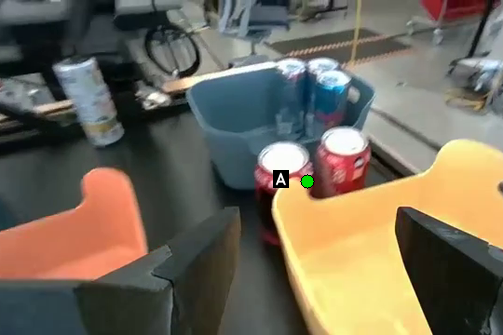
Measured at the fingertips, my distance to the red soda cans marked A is 22 cm.
